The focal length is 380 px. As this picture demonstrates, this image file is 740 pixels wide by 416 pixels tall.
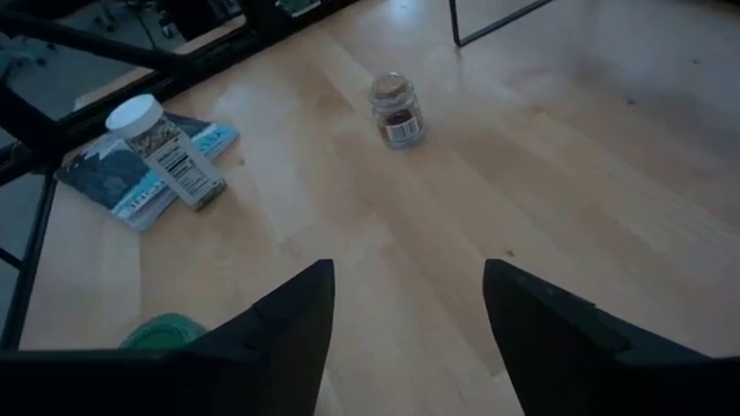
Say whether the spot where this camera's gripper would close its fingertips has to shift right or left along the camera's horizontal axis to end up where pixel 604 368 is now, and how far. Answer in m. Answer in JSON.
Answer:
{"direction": "right", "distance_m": 0.025}

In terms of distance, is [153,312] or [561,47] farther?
[561,47]

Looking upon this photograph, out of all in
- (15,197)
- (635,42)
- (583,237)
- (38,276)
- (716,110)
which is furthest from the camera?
(15,197)

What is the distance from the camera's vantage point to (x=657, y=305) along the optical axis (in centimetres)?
21.3

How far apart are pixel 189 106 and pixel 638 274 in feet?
1.81

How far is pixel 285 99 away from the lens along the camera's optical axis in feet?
1.52

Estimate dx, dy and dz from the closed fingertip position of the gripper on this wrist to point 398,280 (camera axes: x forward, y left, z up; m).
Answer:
(0.160, -0.007, -0.033)

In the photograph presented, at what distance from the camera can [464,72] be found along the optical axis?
1.305 feet

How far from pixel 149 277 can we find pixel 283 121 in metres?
0.21

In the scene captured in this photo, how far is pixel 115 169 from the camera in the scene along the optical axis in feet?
1.50

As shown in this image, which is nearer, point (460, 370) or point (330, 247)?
point (460, 370)

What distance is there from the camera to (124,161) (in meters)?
0.47

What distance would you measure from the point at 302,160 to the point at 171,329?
0.24 meters

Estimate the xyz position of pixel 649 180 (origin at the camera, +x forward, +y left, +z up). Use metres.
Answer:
(0.262, -0.194, 0.020)

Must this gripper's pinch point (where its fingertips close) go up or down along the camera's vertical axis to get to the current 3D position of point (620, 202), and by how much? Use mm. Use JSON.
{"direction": "up", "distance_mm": 23}

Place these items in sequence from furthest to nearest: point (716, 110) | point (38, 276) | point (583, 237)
point (38, 276) → point (716, 110) → point (583, 237)

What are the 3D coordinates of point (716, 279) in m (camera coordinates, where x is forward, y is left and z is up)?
(0.213, -0.196, -0.040)

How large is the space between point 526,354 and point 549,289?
0.59 inches

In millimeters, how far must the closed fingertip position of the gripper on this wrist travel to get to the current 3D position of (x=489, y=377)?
143

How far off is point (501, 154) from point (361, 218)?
12.9cm

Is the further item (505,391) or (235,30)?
(235,30)

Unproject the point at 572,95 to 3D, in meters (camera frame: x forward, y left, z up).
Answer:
(0.332, -0.178, 0.102)

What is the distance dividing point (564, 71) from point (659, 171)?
141mm

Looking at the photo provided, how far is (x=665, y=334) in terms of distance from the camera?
8.00 inches

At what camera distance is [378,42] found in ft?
1.60

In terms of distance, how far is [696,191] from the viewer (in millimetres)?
248

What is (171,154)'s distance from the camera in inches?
13.13
